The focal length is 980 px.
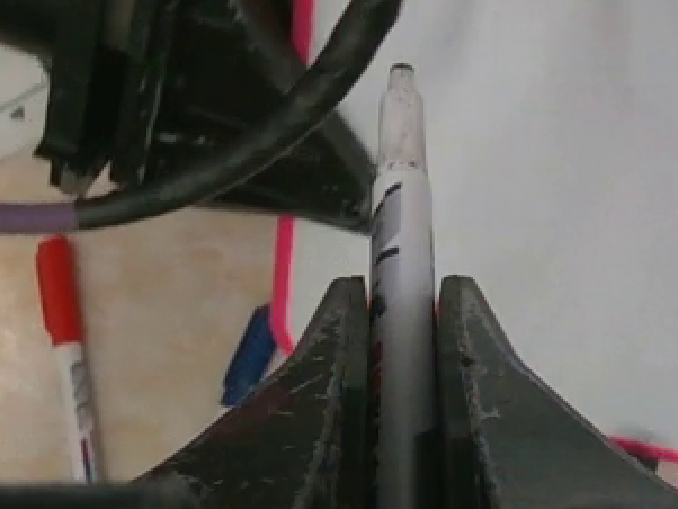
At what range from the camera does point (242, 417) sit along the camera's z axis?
0.090 metres

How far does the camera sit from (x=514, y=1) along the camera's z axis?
25.1 cm

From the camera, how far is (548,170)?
0.281 meters

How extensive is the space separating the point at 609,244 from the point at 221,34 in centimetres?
13.1

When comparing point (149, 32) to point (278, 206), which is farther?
point (278, 206)

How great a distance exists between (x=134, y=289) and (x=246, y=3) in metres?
0.168

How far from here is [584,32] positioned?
0.824 ft

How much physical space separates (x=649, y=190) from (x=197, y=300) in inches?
7.26

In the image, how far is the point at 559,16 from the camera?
25.0 cm

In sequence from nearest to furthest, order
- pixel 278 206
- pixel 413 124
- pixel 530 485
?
pixel 530 485, pixel 413 124, pixel 278 206

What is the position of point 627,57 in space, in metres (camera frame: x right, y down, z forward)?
(0.078, -0.053, 0.252)

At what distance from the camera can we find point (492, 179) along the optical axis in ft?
0.945

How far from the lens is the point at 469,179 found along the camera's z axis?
0.952 ft

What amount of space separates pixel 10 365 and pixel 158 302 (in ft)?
0.197

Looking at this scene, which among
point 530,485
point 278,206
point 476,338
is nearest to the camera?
point 530,485

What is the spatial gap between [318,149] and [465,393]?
0.198 m

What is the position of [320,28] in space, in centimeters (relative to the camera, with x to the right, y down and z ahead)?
(-0.5, -6.3, 27.0)

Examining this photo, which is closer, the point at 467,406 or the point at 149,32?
the point at 467,406

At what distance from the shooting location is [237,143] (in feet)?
0.658

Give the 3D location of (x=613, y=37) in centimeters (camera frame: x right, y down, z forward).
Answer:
(7.3, -5.8, 25.0)

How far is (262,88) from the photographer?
26.7 cm

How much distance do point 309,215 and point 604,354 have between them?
0.355 feet
